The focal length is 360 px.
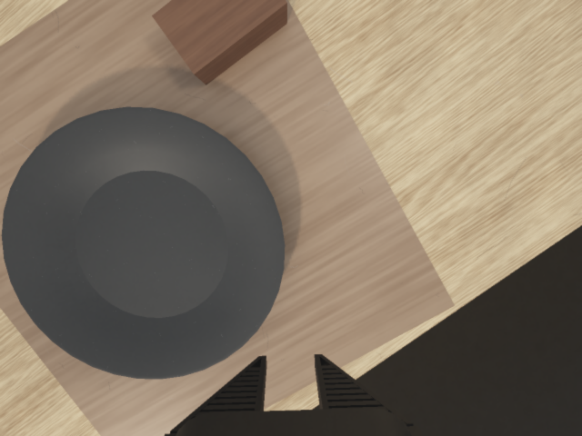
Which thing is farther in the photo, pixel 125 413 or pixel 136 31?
pixel 125 413

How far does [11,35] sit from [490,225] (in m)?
0.40

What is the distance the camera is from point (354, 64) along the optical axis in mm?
276

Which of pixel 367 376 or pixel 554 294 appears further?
pixel 367 376

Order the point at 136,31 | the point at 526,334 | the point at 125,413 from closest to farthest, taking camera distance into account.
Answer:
1. the point at 136,31
2. the point at 125,413
3. the point at 526,334

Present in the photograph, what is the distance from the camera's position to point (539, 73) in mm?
279

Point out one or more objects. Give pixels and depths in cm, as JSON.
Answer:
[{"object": "plate", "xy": [143, 242], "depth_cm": 29.3}, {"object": "block", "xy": [218, 31], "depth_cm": 23.5}]

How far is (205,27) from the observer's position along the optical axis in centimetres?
23.5

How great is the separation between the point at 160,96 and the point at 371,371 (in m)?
0.76

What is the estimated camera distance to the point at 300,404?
1.065 ft

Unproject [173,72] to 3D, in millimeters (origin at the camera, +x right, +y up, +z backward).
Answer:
(-89, 110, -275)

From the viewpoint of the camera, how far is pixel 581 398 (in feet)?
1.62

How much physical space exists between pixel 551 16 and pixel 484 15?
0.05m

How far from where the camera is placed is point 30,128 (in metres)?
0.28

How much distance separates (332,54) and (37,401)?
38.6 cm

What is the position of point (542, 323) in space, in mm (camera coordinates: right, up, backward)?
(440, -185, -636)

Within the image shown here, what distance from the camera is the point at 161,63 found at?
0.897ft

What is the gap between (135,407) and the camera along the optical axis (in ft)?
1.06
